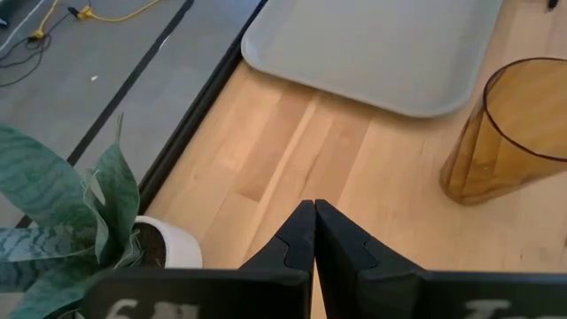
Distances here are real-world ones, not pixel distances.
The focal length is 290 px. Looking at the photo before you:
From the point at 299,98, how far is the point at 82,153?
164.7cm

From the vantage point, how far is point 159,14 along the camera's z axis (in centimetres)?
203.8

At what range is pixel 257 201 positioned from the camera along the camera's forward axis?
14.93 inches

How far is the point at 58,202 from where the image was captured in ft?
0.80

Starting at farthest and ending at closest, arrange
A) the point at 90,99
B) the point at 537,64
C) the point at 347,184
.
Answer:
1. the point at 90,99
2. the point at 347,184
3. the point at 537,64

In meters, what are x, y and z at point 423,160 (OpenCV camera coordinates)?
(0.175, -0.002, 0.363)

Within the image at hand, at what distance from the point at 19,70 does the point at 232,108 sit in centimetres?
245.1

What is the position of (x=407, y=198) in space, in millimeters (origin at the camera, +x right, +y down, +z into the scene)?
(147, 44, 347)

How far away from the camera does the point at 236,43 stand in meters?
0.49

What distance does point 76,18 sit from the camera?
217.6cm

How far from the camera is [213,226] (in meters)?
0.38

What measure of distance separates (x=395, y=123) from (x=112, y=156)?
335mm

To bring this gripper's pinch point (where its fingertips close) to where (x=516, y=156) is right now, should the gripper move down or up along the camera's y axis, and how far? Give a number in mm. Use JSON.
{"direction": "up", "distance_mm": 24}

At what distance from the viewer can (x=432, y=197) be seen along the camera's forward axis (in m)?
0.34

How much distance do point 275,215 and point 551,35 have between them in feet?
1.53

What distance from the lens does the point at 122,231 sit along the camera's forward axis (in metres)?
0.25

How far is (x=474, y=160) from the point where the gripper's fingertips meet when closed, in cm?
22.2

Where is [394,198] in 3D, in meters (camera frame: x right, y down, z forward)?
(0.133, 0.043, 0.350)

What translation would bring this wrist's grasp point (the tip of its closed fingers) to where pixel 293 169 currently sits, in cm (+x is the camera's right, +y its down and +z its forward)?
(0.0, -0.9, 28.0)

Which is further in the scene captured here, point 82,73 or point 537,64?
point 82,73

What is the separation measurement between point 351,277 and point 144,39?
2286mm

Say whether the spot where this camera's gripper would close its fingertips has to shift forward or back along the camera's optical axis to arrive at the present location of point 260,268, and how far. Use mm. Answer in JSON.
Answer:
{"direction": "back", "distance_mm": 52}

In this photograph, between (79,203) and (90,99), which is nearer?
(79,203)

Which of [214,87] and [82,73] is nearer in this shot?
[214,87]

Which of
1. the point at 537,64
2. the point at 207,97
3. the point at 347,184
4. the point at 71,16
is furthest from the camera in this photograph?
the point at 71,16

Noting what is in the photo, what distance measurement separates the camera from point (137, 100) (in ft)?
5.58

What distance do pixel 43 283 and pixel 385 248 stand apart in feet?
0.92
